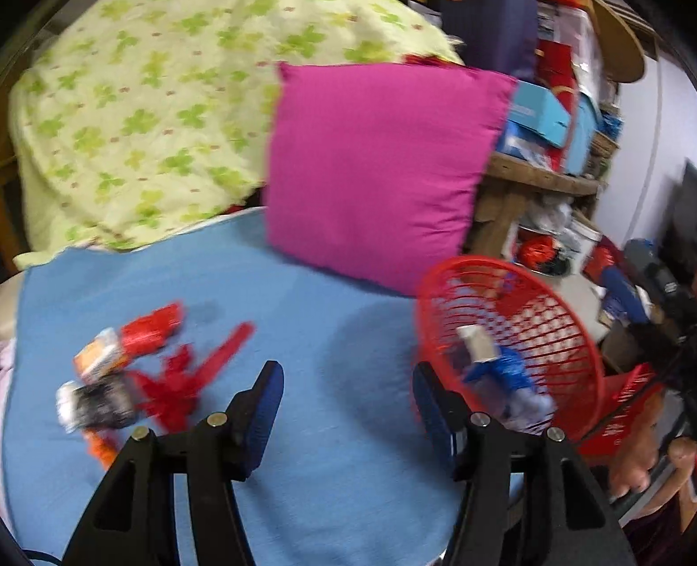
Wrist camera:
Distance of the spot at (531,105) from the lens in millimetres?

382

Between the spot at (374,402) and the spot at (348,176), which is at greater depth?

spot at (348,176)

Estimate the camera's range to the spot at (260,369). (in millimetres)

320

is the camera less than 1000 mm away from the spot at (495,223)

yes

Tell me the distance from the viewpoint to the spot at (360,206). (in millimetres)

360

In this picture, how far from the camera is the spot at (563,306) in millimetres?

268

